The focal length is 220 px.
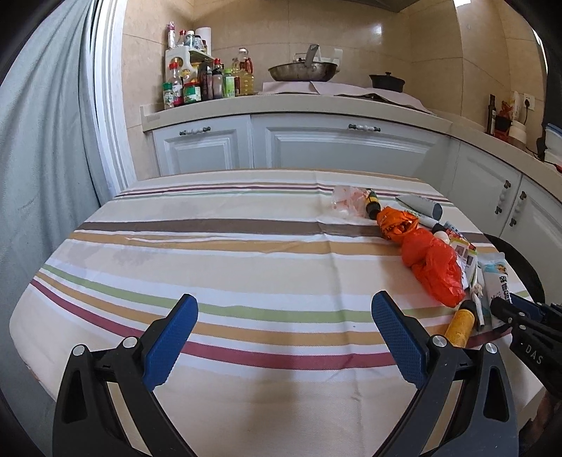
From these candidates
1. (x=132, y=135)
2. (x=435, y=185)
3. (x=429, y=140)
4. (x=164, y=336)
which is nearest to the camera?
(x=164, y=336)

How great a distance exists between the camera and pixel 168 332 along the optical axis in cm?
7.7

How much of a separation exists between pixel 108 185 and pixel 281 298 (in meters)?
0.65

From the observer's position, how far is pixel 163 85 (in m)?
0.55

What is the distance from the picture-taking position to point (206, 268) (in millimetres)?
212

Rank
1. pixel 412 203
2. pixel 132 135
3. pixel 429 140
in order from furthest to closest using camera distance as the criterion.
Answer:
pixel 429 140, pixel 132 135, pixel 412 203

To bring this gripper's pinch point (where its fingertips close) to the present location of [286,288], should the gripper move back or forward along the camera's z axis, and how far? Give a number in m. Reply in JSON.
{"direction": "forward", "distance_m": 0.061}

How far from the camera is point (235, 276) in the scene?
8.02 inches

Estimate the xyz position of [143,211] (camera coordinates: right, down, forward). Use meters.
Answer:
(-0.253, -0.044, 0.326)

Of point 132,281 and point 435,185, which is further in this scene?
point 435,185

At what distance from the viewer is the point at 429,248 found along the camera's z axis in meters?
0.17

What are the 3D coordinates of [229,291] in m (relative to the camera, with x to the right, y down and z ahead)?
(-0.050, 0.051, 0.189)

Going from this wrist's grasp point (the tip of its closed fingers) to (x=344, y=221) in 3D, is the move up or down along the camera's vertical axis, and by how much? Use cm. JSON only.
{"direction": "up", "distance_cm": 5.4}

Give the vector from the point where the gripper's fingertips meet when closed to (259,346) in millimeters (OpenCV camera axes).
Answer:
(-18, 47, 13)

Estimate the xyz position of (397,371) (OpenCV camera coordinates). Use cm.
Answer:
(8.3, 9.9, 11.9)

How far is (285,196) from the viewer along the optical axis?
1.155ft

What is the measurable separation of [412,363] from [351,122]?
754 millimetres

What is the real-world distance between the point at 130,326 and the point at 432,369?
21.4cm

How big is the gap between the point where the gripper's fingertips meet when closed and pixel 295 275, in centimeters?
7.6

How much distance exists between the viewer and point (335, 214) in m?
0.30

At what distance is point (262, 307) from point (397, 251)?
16.9 centimetres

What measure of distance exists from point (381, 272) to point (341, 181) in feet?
0.84

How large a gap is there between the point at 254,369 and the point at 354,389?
70 mm

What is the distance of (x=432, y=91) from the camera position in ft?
2.51

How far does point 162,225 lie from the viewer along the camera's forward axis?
0.935 ft

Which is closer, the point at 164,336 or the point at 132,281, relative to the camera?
the point at 164,336
